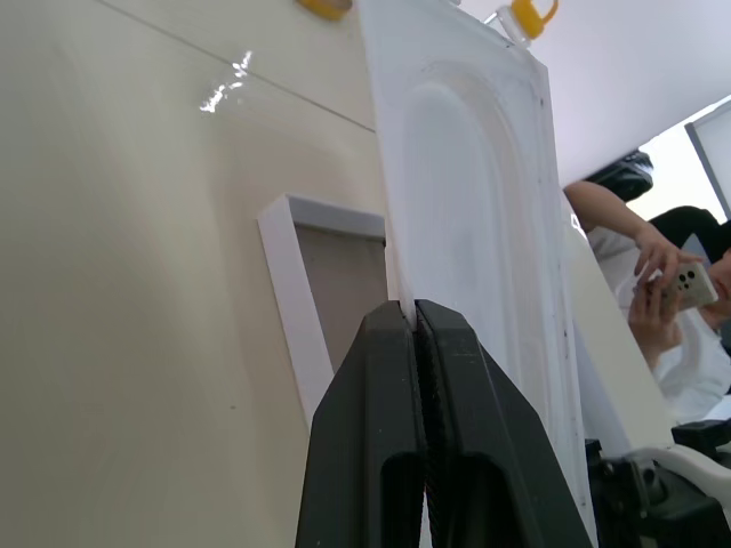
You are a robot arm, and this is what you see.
From the viewpoint of this photo, pixel (x=475, y=235) is one hundred forty-eight millimetres away.
Comparing how far pixel (x=93, y=120) and pixel (x=350, y=252) are from the camera, the farther is pixel (x=350, y=252).
Between pixel (x=698, y=491) and pixel (x=512, y=290), the lens is nearest to pixel (x=512, y=290).
Between pixel (x=491, y=71) and pixel (x=163, y=105), the greater distance from the camera belongs to pixel (x=163, y=105).
The actual distance between pixel (x=512, y=290) and pixel (x=163, y=105) is close to one hundred fifty-nine millimetres.
Pixel (x=350, y=252) and pixel (x=698, y=491) are one hundred eighty-seven millimetres apart.
